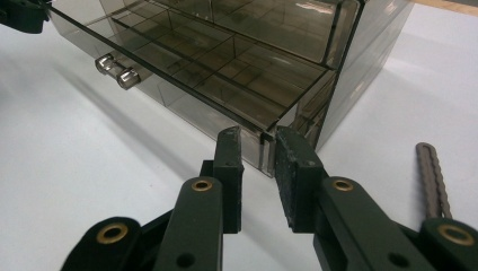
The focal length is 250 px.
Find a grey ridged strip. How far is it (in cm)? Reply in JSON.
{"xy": [432, 178], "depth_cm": 14.6}
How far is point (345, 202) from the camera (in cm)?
6.2
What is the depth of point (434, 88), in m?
0.203
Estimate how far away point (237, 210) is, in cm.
7.5
